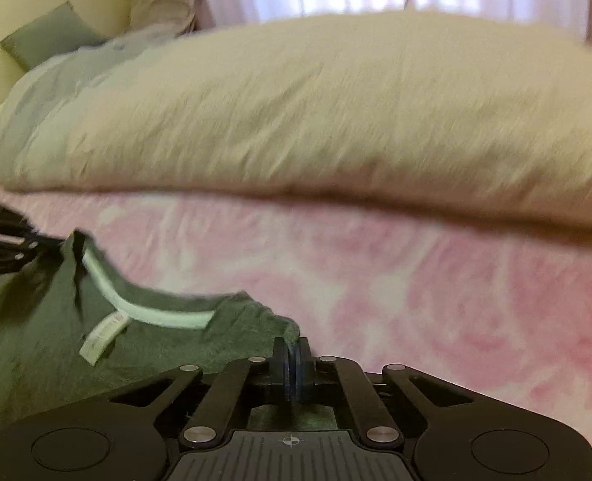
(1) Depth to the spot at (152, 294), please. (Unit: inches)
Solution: 6.9
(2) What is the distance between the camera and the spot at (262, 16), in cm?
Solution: 115.6
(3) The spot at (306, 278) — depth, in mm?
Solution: 180
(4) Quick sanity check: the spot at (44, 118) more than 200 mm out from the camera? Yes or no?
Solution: yes
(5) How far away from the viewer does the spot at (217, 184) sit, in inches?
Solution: 10.5
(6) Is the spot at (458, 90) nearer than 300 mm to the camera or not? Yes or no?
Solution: yes
